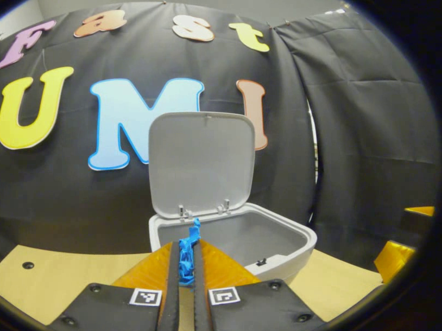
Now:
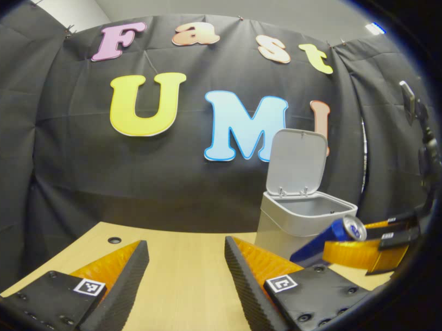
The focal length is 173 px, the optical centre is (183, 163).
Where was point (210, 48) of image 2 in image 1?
[112, 34]
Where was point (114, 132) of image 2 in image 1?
[2, 146]
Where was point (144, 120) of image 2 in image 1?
[25, 129]
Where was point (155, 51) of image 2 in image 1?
[53, 47]
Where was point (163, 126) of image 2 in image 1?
[43, 132]
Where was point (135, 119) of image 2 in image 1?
[17, 128]
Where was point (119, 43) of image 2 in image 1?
[24, 45]
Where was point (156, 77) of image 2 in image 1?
[42, 76]
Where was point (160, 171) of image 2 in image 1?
[47, 189]
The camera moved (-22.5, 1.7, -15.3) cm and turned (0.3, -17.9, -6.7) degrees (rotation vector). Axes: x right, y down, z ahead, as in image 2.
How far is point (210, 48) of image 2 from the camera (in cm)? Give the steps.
In image 1: (112, 34)
Lens distortion: too large to triangulate
Estimated depth ≈ 77.3 cm
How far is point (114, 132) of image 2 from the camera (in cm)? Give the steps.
In image 1: (2, 146)
Lens distortion: too large to triangulate
Estimated depth ≈ 73.8 cm
